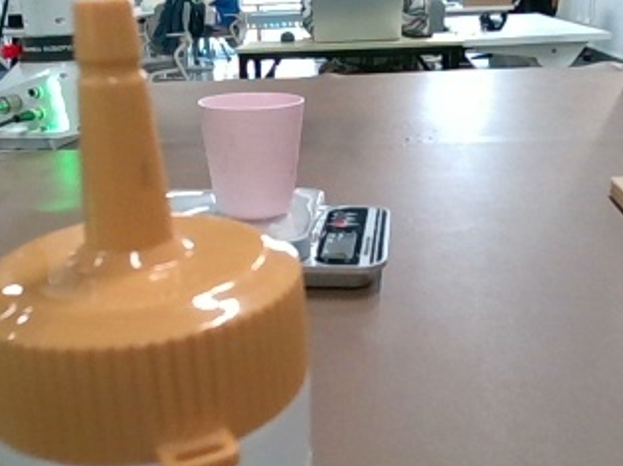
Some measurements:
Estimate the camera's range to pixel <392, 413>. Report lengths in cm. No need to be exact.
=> Roughly 37 centimeters from the viewpoint.
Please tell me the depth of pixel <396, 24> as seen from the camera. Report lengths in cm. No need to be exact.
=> It's about 274 centimeters away.
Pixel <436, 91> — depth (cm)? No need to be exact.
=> 142 centimeters or so.
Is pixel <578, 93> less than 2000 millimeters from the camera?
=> Yes
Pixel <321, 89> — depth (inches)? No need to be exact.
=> Close to 60 inches.
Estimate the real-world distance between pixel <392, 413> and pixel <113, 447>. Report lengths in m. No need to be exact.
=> Roughly 0.29 meters.
